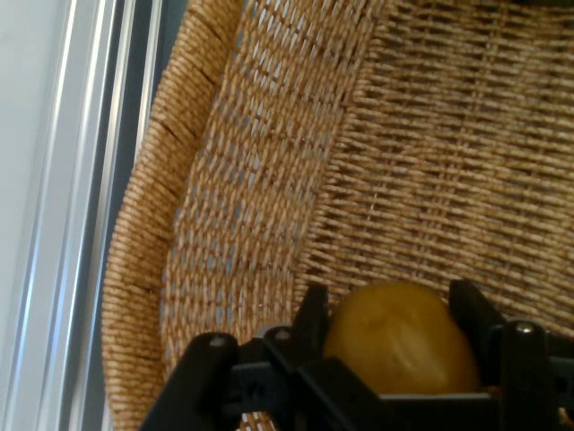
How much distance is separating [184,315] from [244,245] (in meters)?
0.039

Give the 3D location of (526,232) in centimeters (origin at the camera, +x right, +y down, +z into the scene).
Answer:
(8.9, 0.6, 20.3)

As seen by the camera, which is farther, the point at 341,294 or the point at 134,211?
the point at 341,294

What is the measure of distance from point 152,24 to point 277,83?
0.211m

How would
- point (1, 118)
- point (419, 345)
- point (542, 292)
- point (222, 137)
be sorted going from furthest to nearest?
point (1, 118), point (222, 137), point (542, 292), point (419, 345)

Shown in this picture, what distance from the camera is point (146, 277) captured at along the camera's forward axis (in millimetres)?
205

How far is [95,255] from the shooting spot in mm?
358

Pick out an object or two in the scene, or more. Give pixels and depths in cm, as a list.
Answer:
- yellow fruit [399,346]: 15.1 cm

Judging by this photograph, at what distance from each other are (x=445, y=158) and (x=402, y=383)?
107mm

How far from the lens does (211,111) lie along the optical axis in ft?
0.715

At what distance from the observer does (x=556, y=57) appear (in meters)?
0.208

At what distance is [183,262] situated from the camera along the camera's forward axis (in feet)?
0.718

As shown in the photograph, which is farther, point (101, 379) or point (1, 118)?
point (1, 118)

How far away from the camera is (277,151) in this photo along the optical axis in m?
0.237

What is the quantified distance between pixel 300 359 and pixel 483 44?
0.530ft

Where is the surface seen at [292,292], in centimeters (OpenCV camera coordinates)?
(0.2, 3.4, 23.8)

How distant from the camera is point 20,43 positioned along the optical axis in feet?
1.333

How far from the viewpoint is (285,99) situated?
23.6 cm
